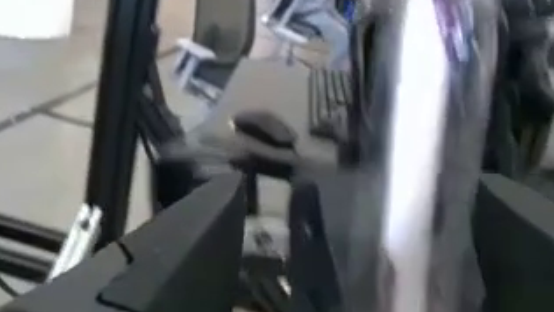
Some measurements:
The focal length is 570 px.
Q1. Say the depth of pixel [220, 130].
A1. 96.4 centimeters or so.

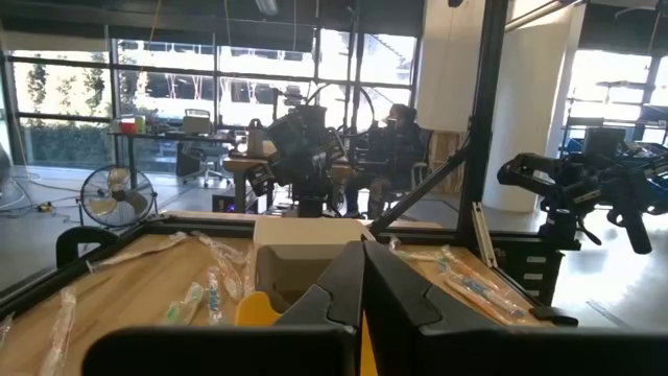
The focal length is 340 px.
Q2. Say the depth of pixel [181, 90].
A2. 467.2 centimeters or so.

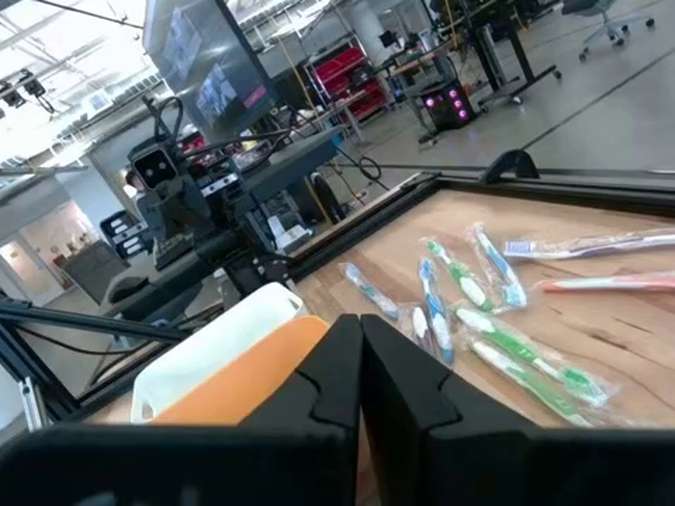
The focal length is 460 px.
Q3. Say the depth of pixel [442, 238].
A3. 61.3 centimeters or so.

